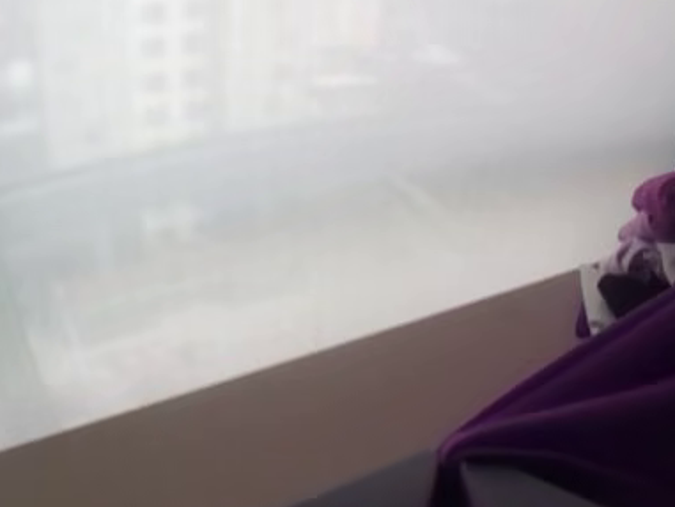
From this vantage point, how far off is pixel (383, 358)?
78.6 cm
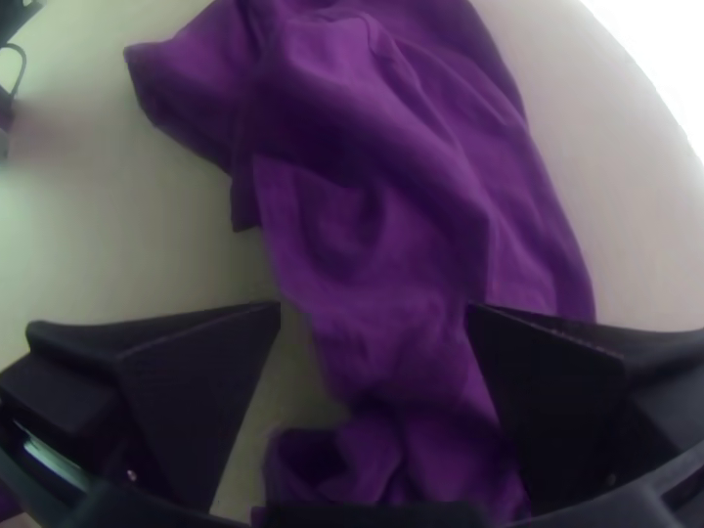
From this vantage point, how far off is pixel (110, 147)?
19.2 cm
